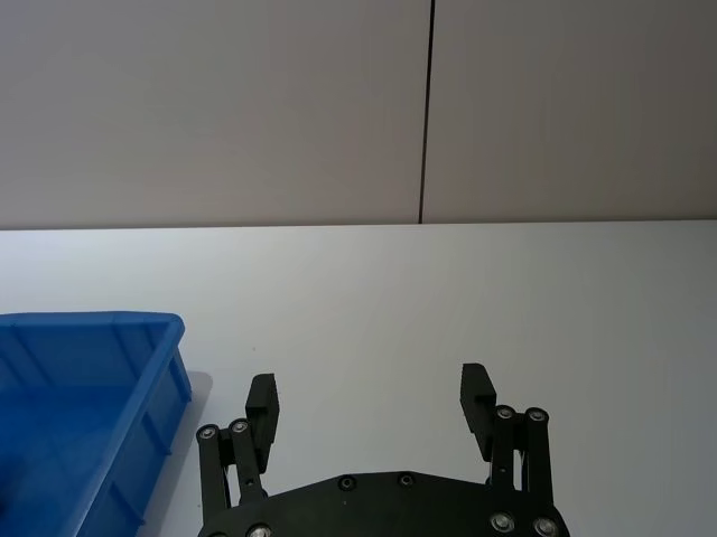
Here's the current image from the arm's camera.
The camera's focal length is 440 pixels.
Input: Compare the depth of the spot at pixel (x=350, y=502) and the spot at pixel (x=52, y=483); which is closer to the camera?
[A] the spot at pixel (x=52, y=483) [B] the spot at pixel (x=350, y=502)
Output: [B] the spot at pixel (x=350, y=502)
Input: which of the spot at pixel (x=453, y=498) and the spot at pixel (x=678, y=92) does the camera see from farther away
[A] the spot at pixel (x=678, y=92) [B] the spot at pixel (x=453, y=498)
Output: [A] the spot at pixel (x=678, y=92)
Input: Which one is deeper in the image, the spot at pixel (x=640, y=304) or the spot at pixel (x=129, y=195)?
[A] the spot at pixel (x=640, y=304) [B] the spot at pixel (x=129, y=195)
Output: [B] the spot at pixel (x=129, y=195)
Input: Is the spot at pixel (x=468, y=86) nearer than 0.6 m to the camera or not?
[A] Yes [B] No
Output: [A] Yes
Input: Estimate, in the real 3D scene, the distance from the spot at pixel (x=52, y=483) to the spot at pixel (x=453, y=498).
[A] 1.156 m [B] 0.595 m [C] 0.158 m [D] 0.306 m
Output: [D] 0.306 m
Input: From the spot at pixel (x=350, y=502), how far is the spot at pixel (x=468, y=86)?
[A] 0.455 m [B] 0.938 m [C] 0.221 m
Output: [A] 0.455 m
Input: Kindly provide the distance between the spot at pixel (x=678, y=92) and the spot at pixel (x=129, y=195).
[A] 0.153 m [B] 0.075 m [C] 0.642 m [D] 0.314 m
Output: [C] 0.642 m
